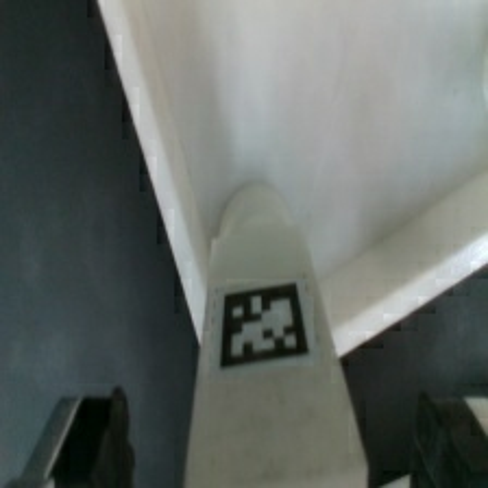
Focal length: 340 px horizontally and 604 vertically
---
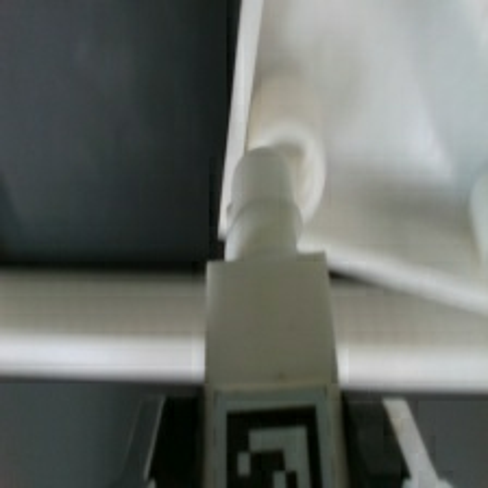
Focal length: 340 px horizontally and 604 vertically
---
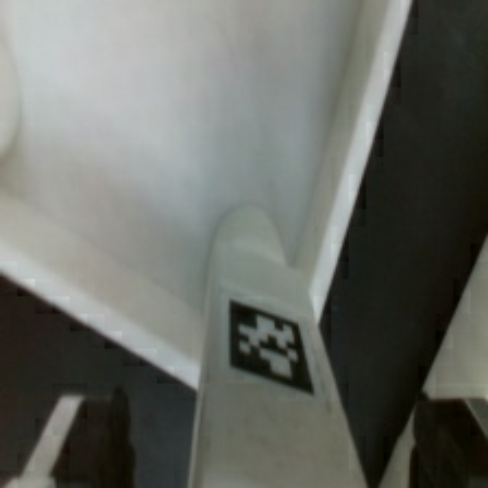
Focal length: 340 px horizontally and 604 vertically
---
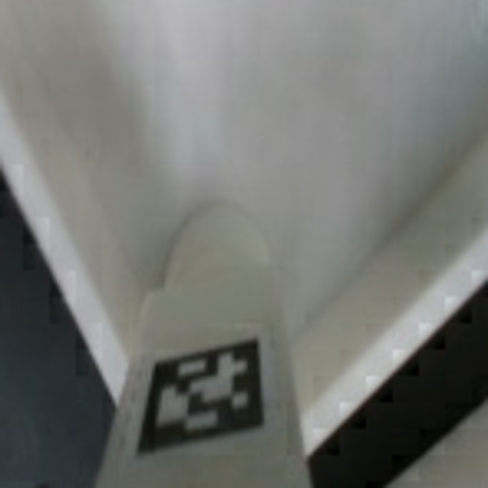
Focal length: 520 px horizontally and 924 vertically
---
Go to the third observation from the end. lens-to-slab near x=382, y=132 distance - 151 millimetres
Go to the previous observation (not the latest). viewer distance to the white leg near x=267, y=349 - 85 millimetres
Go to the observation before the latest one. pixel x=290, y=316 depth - 99 millimetres
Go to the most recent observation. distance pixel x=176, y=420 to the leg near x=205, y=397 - 6 millimetres
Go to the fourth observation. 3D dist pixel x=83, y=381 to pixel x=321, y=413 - 73 millimetres
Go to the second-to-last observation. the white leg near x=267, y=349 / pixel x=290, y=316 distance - 16 millimetres
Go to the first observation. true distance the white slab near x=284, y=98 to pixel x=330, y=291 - 49 millimetres
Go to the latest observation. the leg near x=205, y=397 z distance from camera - 88 millimetres
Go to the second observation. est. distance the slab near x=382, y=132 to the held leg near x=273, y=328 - 99 millimetres
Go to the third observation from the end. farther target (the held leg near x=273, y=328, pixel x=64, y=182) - pixel x=64, y=182
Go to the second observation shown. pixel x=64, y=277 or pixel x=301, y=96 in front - pixel x=301, y=96
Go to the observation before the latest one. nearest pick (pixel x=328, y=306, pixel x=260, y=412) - pixel x=260, y=412
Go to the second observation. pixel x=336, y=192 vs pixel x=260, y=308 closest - pixel x=260, y=308
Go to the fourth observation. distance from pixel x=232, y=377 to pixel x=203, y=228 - 53 millimetres
